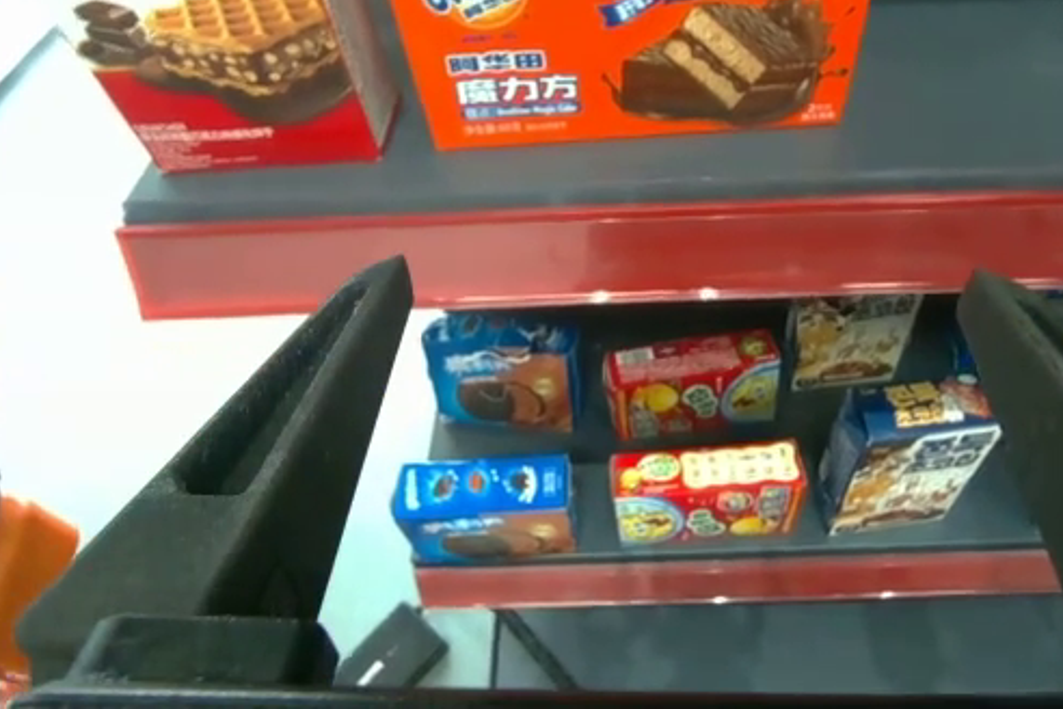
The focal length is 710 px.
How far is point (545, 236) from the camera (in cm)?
26.7
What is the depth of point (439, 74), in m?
0.259
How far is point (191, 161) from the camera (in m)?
0.275
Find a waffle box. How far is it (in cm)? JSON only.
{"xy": [212, 18], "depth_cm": 23.3}
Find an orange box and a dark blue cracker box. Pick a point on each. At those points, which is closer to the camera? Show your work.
Orange box: at (655, 31), depth ≈ 25.0 cm
Dark blue cracker box: at (482, 511), depth ≈ 50.5 cm
Comparison: 25.0 < 50.5
Closer to the camera: orange box
